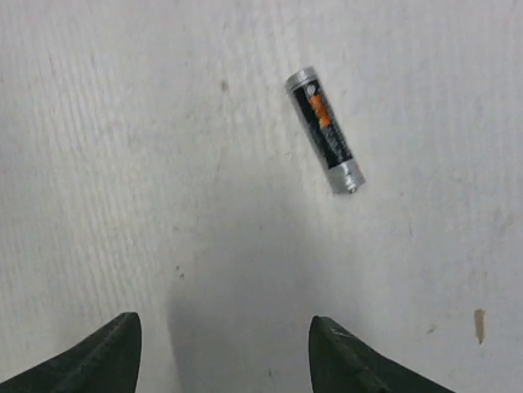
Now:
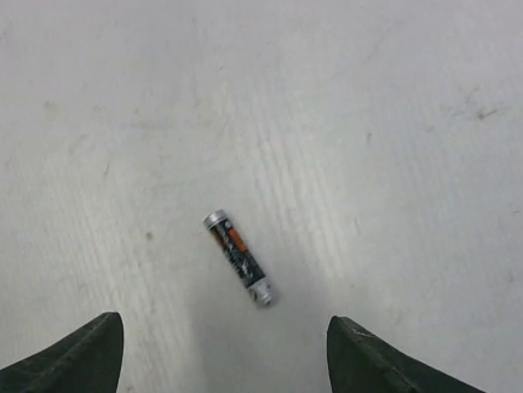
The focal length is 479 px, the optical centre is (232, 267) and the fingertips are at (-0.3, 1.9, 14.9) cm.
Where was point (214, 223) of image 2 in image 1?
[301, 84]
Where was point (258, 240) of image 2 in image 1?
[350, 111]
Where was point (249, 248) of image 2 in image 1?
[337, 120]
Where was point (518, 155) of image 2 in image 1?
out of view
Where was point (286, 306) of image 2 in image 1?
[372, 196]
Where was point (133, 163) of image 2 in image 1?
out of view
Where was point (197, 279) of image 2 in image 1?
[274, 148]
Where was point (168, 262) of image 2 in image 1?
[242, 121]
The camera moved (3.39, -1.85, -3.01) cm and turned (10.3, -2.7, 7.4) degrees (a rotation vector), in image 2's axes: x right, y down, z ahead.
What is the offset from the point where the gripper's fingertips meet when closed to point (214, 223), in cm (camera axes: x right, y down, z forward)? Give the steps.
Match in image 1: (301, 84)
Lens distortion: small
Corrected for the turn = (301, 84) rotated by (-10.3, 2.7, -7.4) degrees = (302, 168)
Parallax in x = 302 - 214 = 88 px
Pixels from centre = 302 - 232 = 70 px
Depth = (focal length * move right - pixels from centre * move ahead) / parallax = (479 * 3.39 - 70 * (-3.01)) / 88 = (1623.81 - (-210.7)) / 88 = 1834.51 / 88 = 20.8 cm
Right of the camera = (x - centre x) * depth / focal length = (214 - 232) * 20.8 / 479 = -0.8 cm
Down from the camera = (y - centre y) * depth / focal length = (223 - 267) * 20.8 / 479 = -1.9 cm
From the fingertips = (right, down, depth) - fingertips = (-0.8, -1.9, 20.8) - (-0.3, 1.9, 14.9) = (-0.5, -3.8, 5.9) cm
Would the fingertips close on that exact spot? no
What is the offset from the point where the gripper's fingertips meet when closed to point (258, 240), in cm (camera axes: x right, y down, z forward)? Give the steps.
Match in image 1: (350, 111)
Lens distortion: small
Corrected for the turn = (350, 111) rotated by (-10.3, 2.7, -7.4) degrees = (353, 186)
Parallax in x = 353 - 258 = 95 px
Pixels from centre = 353 - 232 = 121 px
Depth = (focal length * move right - pixels from centre * move ahead) / parallax = (479 * 3.39 - 121 * (-3.01)) / 95 = (1623.81 - (-364.21)) / 95 = 1988.02 / 95 = 20.9 cm
Right of the camera = (x - centre x) * depth / focal length = (258 - 232) * 20.9 / 479 = 1.1 cm
Down from the camera = (y - centre y) * depth / focal length = (240 - 267) * 20.9 / 479 = -1.2 cm
From the fingertips = (right, down, depth) - fingertips = (1.1, -1.2, 20.9) - (-0.3, 1.9, 14.9) = (1.4, -3.1, 6.0) cm
Would the fingertips close on that exact spot? no
